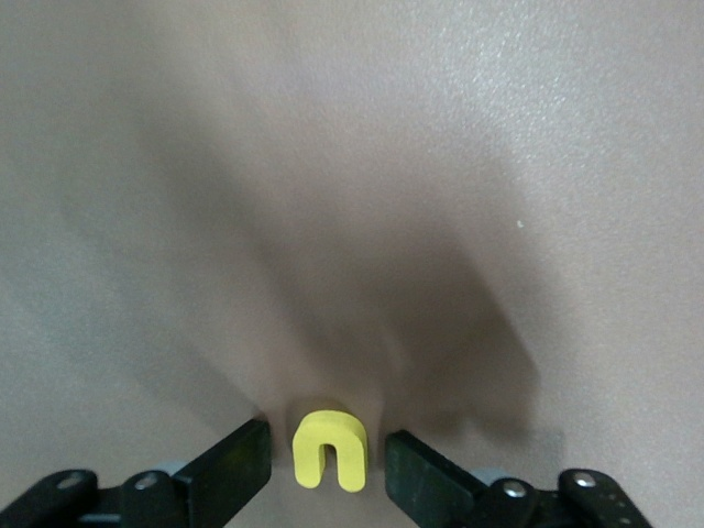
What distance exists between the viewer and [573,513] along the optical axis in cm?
9.4

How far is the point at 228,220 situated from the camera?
0.13 m

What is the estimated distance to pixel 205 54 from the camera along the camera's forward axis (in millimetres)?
116

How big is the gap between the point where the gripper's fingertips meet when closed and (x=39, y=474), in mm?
114

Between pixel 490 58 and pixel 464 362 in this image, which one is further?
pixel 464 362

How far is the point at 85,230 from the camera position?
135 millimetres

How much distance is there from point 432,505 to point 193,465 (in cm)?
6.5

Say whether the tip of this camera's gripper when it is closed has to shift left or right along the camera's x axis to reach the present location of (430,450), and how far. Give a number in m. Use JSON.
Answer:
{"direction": "right", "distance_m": 0.033}

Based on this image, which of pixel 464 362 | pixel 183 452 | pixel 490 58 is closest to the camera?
pixel 490 58

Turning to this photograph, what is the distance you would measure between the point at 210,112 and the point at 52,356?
0.10m

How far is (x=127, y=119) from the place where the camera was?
0.407 feet

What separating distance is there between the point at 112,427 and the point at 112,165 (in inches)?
3.68

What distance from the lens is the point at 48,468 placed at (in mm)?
163

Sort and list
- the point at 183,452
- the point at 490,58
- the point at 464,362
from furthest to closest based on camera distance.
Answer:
the point at 183,452, the point at 464,362, the point at 490,58

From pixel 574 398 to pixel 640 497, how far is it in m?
0.04

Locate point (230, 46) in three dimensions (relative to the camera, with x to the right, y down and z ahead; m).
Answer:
(-0.034, -0.060, 0.115)

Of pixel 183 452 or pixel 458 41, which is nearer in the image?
pixel 458 41

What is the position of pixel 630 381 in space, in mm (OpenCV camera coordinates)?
(79, 32, 121)

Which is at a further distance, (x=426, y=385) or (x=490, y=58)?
(x=426, y=385)

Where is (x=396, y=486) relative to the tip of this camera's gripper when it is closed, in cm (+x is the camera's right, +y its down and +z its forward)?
(2.3, 0.2, -3.8)

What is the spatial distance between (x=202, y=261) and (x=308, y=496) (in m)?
0.09

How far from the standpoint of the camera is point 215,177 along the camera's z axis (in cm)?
12.4

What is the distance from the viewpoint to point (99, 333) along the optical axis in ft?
0.47

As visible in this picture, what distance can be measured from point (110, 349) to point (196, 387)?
3.3cm

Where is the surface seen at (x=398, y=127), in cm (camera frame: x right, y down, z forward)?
(1.2, -3.8, 11.3)

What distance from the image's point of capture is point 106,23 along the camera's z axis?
118 mm
